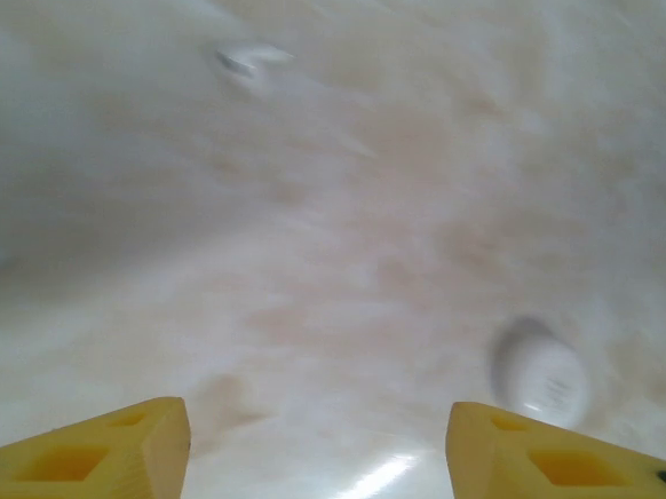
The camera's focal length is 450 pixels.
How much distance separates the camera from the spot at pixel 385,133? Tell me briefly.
Somewhere near 23.6 cm.
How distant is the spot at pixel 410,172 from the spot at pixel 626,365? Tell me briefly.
About 18.3 cm.
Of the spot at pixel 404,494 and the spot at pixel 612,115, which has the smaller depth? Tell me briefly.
The spot at pixel 404,494.
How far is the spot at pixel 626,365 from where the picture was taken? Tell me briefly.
The spot at pixel 626,365 sits about 27.9 cm away.
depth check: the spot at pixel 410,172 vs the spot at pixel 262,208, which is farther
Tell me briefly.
The spot at pixel 410,172, by depth.
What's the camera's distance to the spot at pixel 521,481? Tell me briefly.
I'd estimate 6.3 cm.
